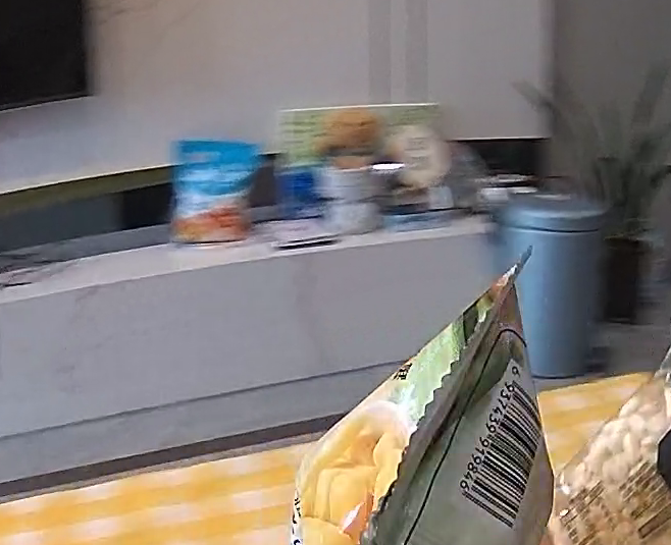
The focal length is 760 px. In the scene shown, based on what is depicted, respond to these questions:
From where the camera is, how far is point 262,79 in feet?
5.84

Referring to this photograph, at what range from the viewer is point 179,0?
65.79 inches

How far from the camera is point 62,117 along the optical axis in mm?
1668

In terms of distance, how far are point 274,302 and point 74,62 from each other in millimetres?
702

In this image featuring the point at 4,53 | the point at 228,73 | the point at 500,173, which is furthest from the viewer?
the point at 500,173

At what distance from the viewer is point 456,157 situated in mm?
1929

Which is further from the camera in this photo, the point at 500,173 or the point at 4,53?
the point at 500,173

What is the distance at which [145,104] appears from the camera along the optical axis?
5.633ft

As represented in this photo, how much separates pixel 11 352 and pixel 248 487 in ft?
3.66

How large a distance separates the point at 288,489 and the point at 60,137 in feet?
4.43

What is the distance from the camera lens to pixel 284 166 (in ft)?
6.01

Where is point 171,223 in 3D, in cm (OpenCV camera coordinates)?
(-39.4, -12.6, 180.8)

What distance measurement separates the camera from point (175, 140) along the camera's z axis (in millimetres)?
1763

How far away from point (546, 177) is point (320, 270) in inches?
30.02

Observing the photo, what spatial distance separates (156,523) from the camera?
1.790 feet

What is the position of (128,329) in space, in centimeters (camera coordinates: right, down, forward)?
(-44.2, 11.0, 158.3)

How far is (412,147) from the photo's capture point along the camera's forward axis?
6.084ft

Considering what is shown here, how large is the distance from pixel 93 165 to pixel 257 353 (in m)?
0.60

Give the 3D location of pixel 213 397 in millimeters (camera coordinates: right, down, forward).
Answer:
(-276, 274, 1674)

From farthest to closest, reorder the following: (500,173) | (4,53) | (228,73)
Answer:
(500,173) → (228,73) → (4,53)

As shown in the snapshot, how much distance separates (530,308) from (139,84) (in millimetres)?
1037

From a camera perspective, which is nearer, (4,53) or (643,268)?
(4,53)

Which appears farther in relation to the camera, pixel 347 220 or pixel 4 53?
pixel 347 220
